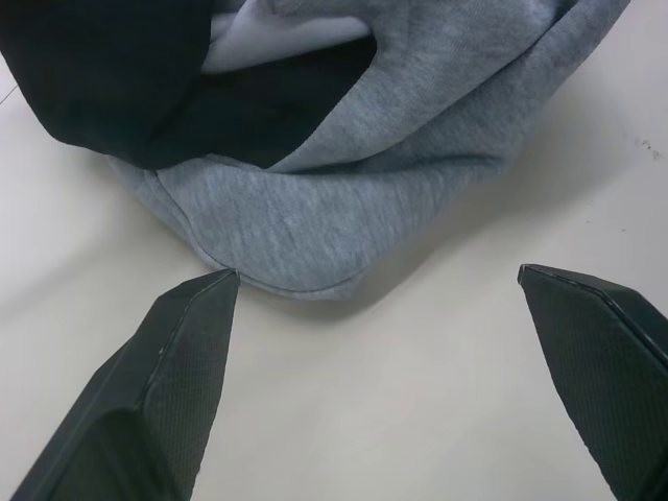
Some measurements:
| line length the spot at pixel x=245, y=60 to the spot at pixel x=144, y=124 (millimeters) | 50 |
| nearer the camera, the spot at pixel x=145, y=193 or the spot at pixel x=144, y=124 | spot at pixel x=144, y=124 |
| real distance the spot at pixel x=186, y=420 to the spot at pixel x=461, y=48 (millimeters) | 120 |
